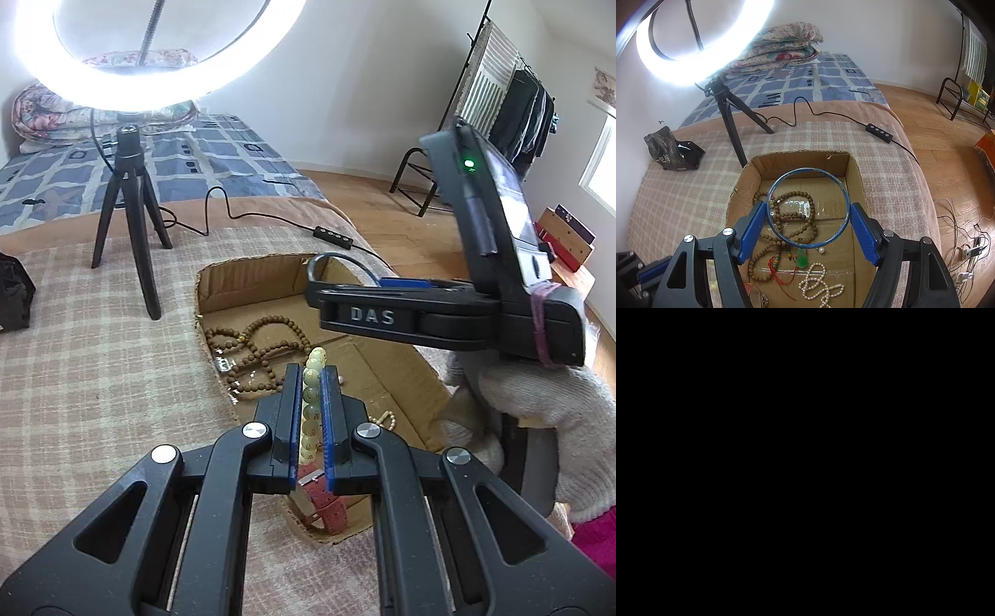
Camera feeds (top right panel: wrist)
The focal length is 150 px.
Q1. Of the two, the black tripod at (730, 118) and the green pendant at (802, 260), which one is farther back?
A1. The black tripod lies farther out.

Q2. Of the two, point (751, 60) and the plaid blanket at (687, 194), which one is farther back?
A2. Point (751, 60) lies farther out.

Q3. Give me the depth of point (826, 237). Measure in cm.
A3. Close to 19.4 cm.

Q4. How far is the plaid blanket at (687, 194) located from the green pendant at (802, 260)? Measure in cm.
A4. Roughly 31.1 cm in a straight line.

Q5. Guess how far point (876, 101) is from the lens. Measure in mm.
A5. Around 443 mm.

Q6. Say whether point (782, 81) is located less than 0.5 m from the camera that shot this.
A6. No.

